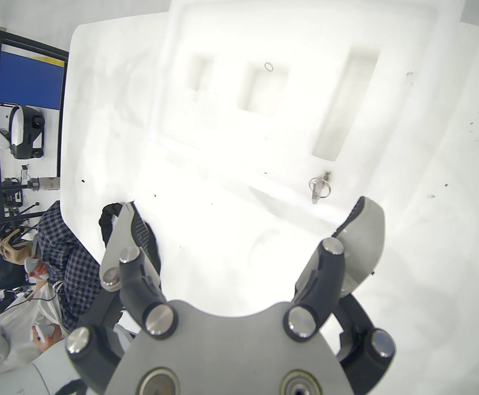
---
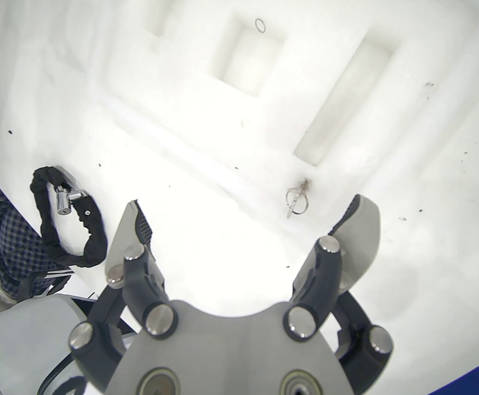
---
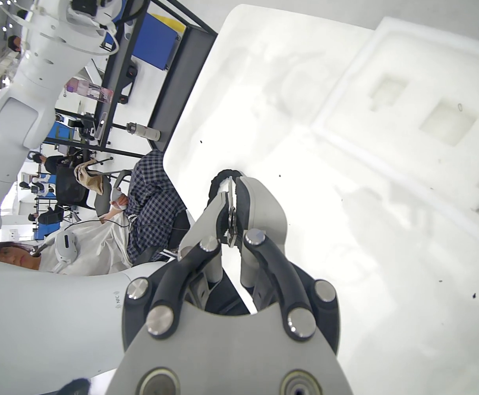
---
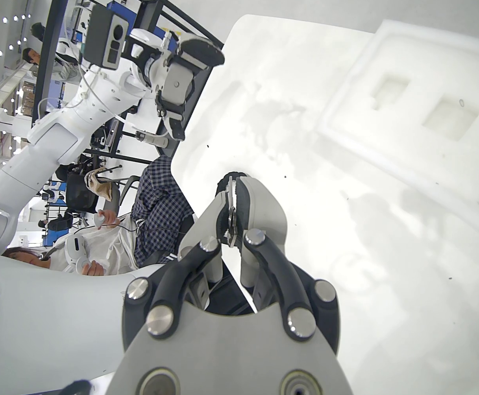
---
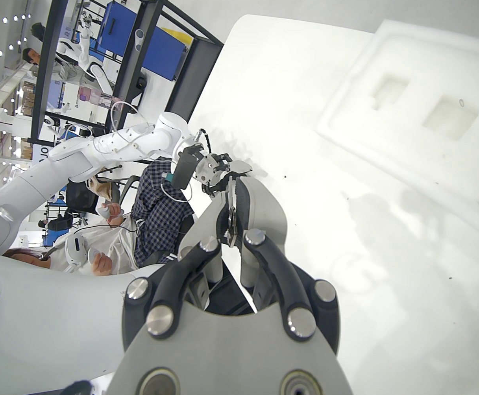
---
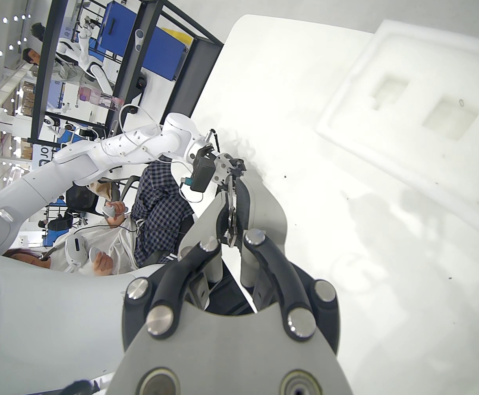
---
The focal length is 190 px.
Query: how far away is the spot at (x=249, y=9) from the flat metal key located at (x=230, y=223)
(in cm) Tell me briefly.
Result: That's roughly 195.4 cm.
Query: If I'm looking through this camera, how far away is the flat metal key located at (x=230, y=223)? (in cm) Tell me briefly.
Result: It's roughly 11.6 cm from the lens.
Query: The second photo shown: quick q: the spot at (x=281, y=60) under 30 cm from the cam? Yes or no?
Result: yes
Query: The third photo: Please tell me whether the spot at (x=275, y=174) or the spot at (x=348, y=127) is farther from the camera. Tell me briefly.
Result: The spot at (x=275, y=174) is more distant.
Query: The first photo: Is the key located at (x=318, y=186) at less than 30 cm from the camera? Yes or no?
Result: yes
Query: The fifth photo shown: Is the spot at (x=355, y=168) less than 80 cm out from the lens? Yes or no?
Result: yes
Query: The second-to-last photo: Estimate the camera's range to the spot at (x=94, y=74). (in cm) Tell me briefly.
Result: I'd say 233.3 cm.
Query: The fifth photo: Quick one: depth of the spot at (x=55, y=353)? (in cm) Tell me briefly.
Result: Estimated at 29.1 cm.
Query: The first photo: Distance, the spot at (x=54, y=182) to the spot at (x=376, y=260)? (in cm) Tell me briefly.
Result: About 144.6 cm, straight-line.
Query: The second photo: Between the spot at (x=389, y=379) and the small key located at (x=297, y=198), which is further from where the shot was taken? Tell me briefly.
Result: The spot at (x=389, y=379) lies farther out.
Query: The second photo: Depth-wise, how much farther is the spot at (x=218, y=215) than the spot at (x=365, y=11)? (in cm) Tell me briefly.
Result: Something like 12.4 cm.
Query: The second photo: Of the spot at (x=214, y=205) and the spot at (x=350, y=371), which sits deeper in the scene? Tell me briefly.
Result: The farther one is the spot at (x=214, y=205).
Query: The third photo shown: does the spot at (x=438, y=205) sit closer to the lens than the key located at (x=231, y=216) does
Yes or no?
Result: no
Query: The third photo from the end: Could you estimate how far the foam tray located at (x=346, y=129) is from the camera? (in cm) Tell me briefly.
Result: That's 30.9 cm.
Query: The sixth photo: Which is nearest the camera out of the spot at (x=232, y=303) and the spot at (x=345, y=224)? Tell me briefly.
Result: The spot at (x=345, y=224) is the nearer one.
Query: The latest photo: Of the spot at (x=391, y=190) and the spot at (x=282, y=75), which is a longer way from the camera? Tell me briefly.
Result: the spot at (x=282, y=75)
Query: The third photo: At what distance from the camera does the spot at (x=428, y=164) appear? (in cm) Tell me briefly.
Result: Looks like 23.7 cm.
